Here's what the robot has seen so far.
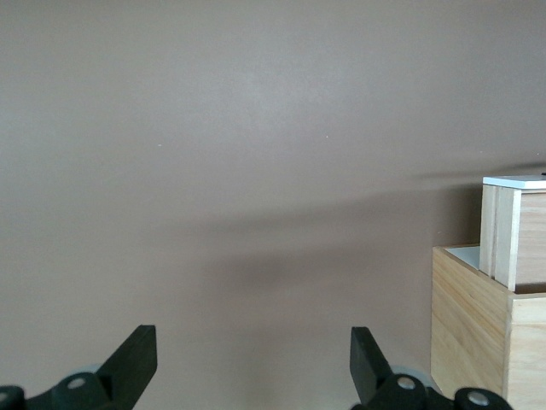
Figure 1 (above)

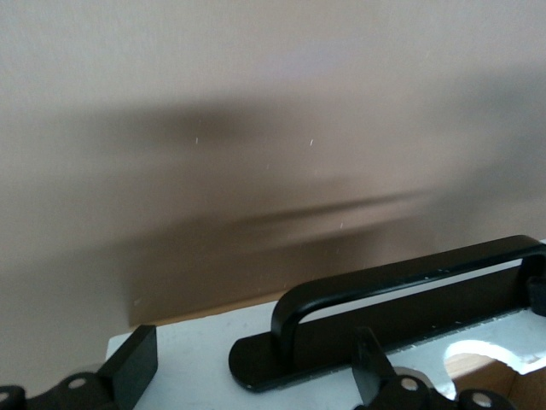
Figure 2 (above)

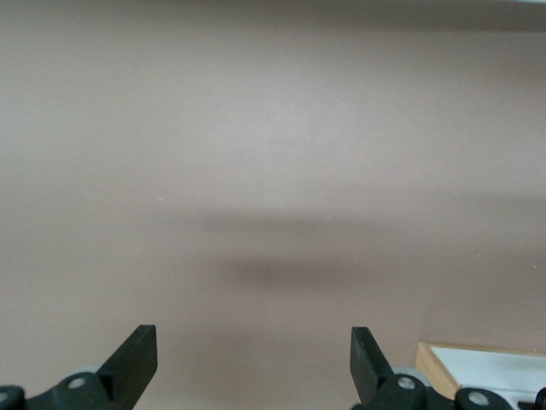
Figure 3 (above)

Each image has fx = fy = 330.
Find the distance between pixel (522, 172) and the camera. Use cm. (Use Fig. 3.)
52.1 centimeters
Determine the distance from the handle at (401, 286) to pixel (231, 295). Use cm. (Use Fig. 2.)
18.9 centimeters
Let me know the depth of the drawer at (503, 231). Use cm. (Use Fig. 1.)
40.8 centimeters
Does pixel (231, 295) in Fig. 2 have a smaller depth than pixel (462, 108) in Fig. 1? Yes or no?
yes
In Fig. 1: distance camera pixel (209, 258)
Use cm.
58.3 centimeters
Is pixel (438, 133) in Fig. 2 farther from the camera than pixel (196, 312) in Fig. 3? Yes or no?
no
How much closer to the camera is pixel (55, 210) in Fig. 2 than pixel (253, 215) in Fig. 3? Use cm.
30.3 centimeters
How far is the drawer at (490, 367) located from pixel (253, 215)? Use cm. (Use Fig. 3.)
43.6 centimeters
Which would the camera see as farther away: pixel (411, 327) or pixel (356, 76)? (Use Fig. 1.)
pixel (411, 327)
